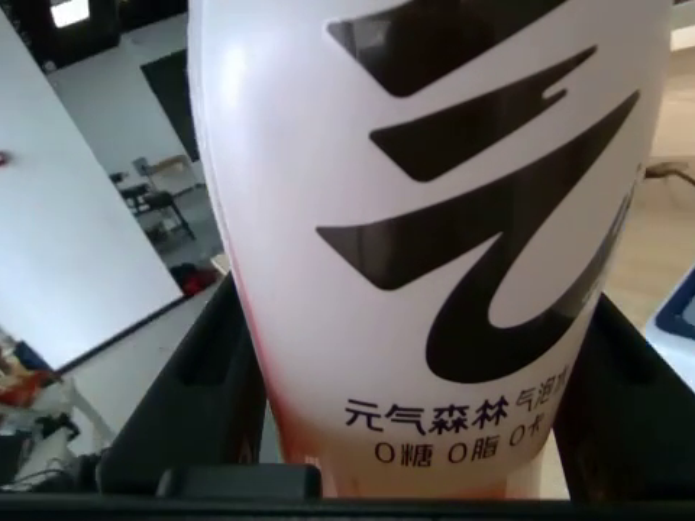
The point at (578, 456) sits 85 millimetres from the camera.
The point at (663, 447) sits 68 millimetres from the camera.
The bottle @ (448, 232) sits 57 millimetres from the camera.
